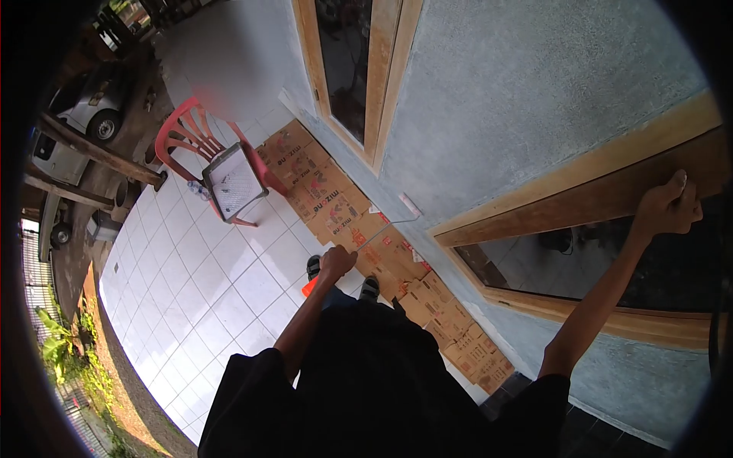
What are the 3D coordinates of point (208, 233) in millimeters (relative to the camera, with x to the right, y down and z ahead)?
(-1308, -3, 1455)

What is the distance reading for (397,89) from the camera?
0.488 meters

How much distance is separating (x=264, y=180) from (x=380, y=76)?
2.850ft

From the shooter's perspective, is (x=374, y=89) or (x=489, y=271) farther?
(x=489, y=271)

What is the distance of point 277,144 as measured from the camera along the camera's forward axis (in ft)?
5.043

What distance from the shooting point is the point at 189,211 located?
143.3 centimetres

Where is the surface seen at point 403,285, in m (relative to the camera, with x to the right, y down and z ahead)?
(0.161, 0.341, 1.521)

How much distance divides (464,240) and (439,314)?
0.883 m

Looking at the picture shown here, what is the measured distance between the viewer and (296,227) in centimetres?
151.8

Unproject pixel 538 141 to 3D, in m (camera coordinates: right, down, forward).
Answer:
(0.248, -0.143, 0.282)

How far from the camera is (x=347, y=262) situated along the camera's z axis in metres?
0.555

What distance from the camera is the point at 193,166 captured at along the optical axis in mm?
1471

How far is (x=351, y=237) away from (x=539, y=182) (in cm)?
128.0

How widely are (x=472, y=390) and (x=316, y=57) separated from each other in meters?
2.251

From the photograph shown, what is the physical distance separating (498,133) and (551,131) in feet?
0.361

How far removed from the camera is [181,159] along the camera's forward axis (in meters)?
1.376

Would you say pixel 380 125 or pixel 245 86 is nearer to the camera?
pixel 380 125

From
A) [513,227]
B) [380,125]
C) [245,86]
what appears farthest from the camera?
[245,86]

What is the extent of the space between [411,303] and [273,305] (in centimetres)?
94.6

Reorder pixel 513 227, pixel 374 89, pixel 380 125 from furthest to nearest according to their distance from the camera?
pixel 380 125 > pixel 374 89 > pixel 513 227

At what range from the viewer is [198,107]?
75.0 cm

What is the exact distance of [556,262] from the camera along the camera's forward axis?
1.589 meters
